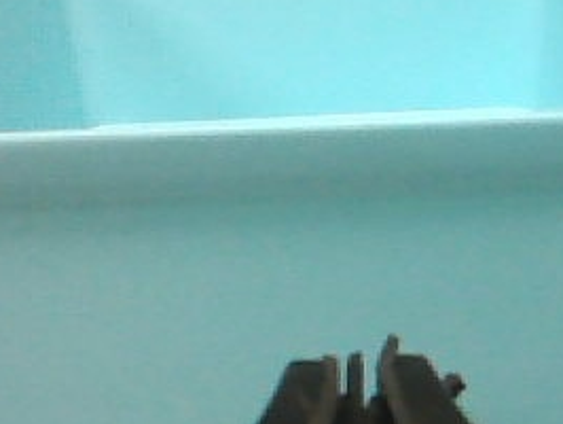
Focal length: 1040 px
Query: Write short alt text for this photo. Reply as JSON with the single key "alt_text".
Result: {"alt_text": "Close, slightly blurry view of a pale blue-green surface with a raised rim, and the tip of a dark gripper at the bottom."}
Query: How far from the camera would you say pixel (11, 202) is (centimeters)? Digits only.
Result: 19.4
Query: Tell me the distance between the blue box at (250, 338) and pixel (487, 266). Give it in centimeters. Digits only.
Result: 4.8
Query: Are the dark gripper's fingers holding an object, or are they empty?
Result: They look empty
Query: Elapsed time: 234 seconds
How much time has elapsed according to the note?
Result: The elapsed time is 234 seconds.
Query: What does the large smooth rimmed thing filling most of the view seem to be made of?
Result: Probably plastic
